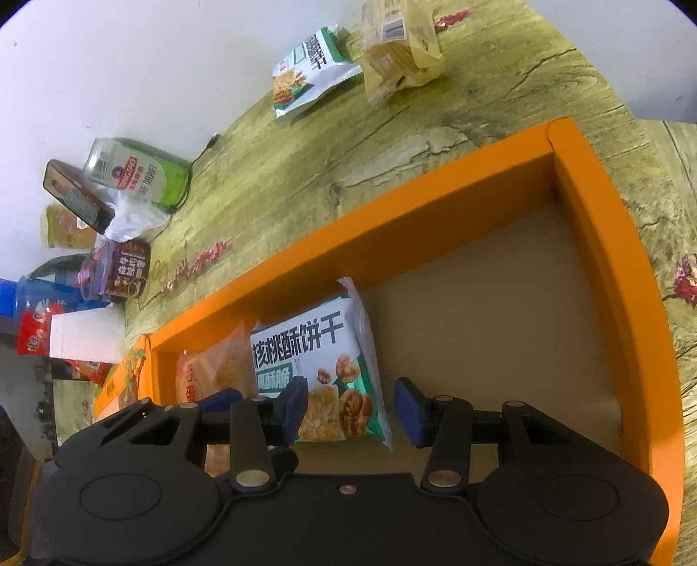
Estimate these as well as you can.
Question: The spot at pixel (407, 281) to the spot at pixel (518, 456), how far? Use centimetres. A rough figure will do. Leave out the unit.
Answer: 13

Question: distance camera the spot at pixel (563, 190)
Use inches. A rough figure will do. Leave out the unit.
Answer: 4

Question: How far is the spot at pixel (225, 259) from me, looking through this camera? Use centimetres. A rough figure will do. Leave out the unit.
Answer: 31

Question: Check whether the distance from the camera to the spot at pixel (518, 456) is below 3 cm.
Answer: No

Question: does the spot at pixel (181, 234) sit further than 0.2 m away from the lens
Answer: Yes

